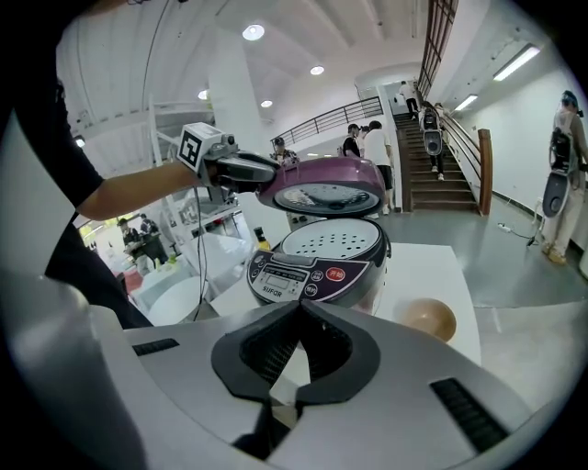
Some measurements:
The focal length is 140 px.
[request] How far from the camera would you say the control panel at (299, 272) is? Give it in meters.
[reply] 0.185 meters or so.
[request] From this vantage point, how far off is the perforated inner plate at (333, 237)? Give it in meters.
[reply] That's 0.405 meters.
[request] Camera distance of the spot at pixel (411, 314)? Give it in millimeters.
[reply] The depth is 227 millimeters.
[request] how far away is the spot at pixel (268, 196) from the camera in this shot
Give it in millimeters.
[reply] The spot at pixel (268, 196) sits about 254 millimeters away.
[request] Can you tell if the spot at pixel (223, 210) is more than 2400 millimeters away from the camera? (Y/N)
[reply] N
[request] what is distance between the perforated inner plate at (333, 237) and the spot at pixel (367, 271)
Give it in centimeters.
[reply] Best guess: 24.6 centimeters.
